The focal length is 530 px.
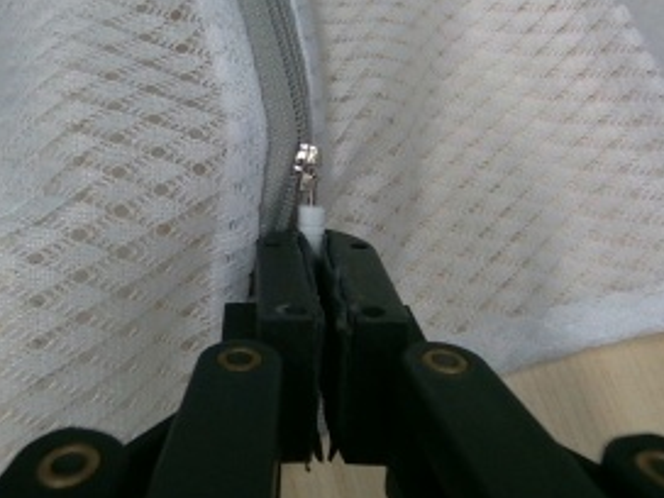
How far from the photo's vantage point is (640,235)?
151 mm

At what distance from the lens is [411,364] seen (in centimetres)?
6.8

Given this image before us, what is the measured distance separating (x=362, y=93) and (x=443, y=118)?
24 millimetres

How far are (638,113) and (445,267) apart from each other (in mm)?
71

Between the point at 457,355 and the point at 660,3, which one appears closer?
the point at 457,355

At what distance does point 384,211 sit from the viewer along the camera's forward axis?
0.141 metres

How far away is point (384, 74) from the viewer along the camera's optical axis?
147 mm

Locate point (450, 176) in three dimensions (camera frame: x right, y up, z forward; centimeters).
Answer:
(3.1, 1.9, 14.6)

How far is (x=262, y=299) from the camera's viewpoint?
0.077 meters

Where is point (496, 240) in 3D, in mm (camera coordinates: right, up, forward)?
(42, 2, 145)

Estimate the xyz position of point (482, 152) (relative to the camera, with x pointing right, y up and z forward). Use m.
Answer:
(0.040, 0.026, 0.149)

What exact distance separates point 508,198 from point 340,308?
0.086 m

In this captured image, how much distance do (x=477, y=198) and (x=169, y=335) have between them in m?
0.087

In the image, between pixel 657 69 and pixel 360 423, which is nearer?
pixel 360 423

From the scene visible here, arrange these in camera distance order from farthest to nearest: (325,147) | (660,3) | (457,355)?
(660,3), (325,147), (457,355)

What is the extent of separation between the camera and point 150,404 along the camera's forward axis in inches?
4.57

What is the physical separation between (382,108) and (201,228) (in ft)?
0.207

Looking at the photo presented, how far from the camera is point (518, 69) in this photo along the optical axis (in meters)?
0.156

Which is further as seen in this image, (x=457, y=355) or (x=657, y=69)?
(x=657, y=69)

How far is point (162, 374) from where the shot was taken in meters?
0.117

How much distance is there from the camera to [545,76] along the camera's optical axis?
156mm

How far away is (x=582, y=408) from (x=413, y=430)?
0.298 ft

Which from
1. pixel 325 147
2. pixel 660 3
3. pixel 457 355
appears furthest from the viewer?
pixel 660 3
